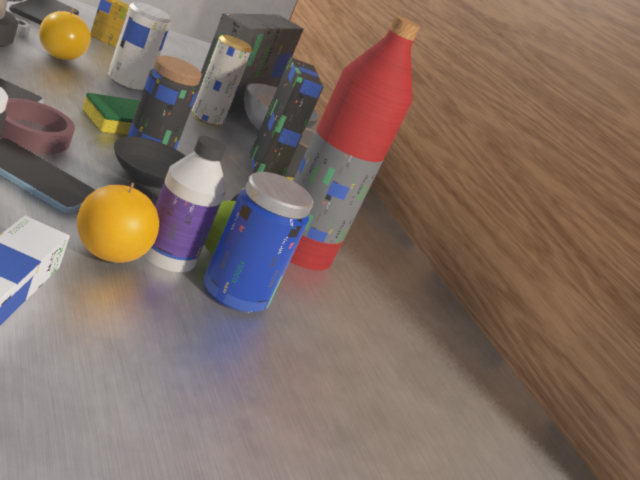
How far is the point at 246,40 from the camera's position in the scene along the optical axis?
4.236ft

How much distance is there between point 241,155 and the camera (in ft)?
4.058

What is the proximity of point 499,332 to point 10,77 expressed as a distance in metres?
0.741

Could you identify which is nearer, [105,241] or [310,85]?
[105,241]

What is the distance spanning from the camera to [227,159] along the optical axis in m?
1.200

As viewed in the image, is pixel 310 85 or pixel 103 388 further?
pixel 310 85

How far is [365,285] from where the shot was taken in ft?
3.384

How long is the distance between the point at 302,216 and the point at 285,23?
70.3 centimetres

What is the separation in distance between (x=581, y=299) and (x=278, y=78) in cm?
75.3

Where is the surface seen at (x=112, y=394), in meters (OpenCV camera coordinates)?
(-0.169, 0.126, 0.668)

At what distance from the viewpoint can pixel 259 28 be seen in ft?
4.299

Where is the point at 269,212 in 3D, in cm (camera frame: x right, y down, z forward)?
(-4.9, -2.7, 80.5)

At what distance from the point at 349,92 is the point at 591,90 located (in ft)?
0.955

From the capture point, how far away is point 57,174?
93.0 cm

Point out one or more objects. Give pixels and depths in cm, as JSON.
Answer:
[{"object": "can", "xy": [221, 80], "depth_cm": 125.6}, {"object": "jar", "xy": [166, 101], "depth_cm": 105.3}]

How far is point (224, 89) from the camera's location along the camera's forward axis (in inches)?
49.77

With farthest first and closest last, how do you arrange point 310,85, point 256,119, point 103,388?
point 256,119
point 310,85
point 103,388

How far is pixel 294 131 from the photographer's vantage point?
115.0 centimetres
